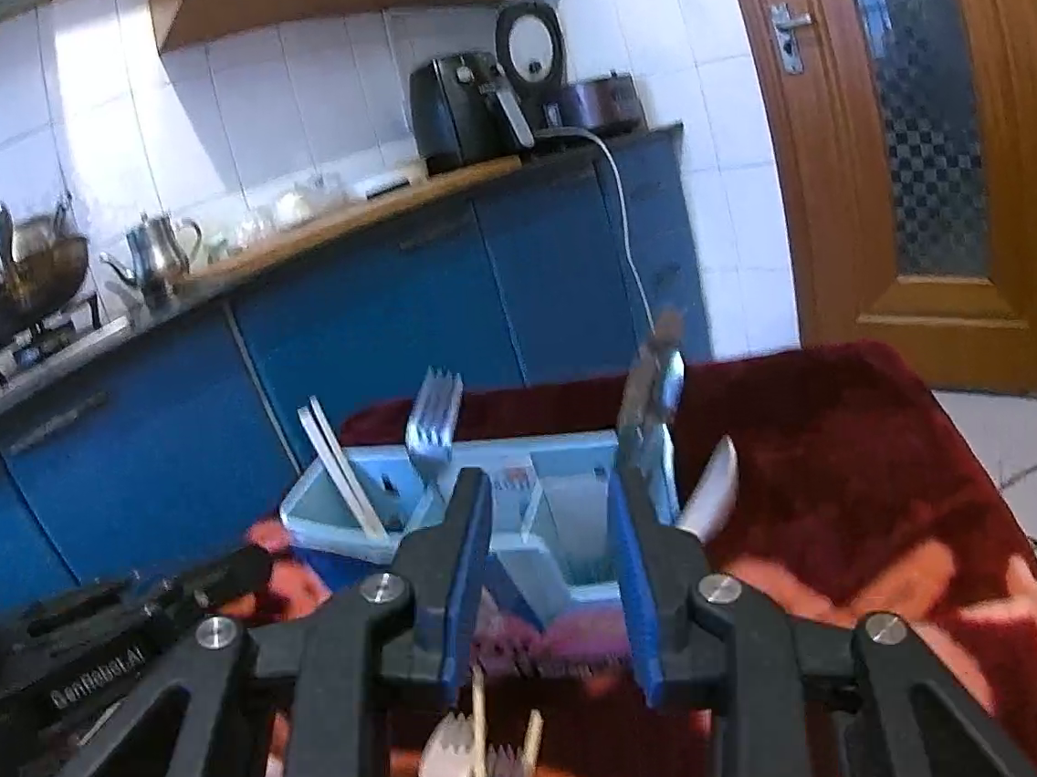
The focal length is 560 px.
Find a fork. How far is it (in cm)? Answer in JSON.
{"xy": [440, 398], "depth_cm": 28.4}
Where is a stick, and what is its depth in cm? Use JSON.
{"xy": [536, 720], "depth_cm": 22.4}
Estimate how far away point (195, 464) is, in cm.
62.7
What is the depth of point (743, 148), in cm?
136.4
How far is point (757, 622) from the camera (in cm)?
6.9
